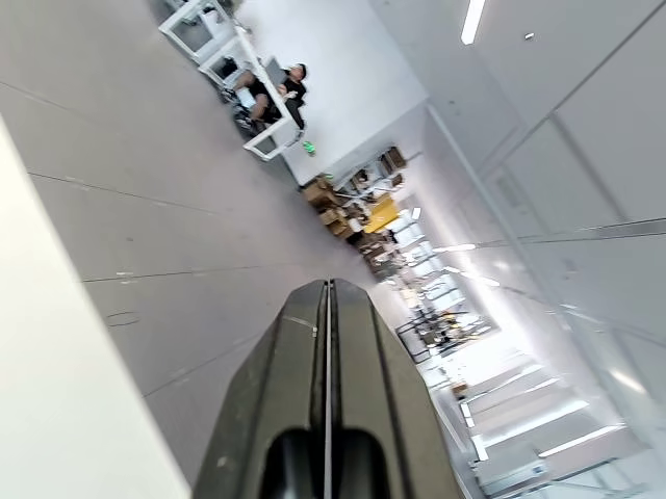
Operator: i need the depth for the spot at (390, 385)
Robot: It's about 6.2 cm away.
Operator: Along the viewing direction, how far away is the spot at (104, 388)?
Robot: It's about 35.0 cm away.
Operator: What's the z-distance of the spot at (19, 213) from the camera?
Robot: Estimated at 36.9 cm.
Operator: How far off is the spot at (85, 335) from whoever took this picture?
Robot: Its depth is about 36.3 cm.
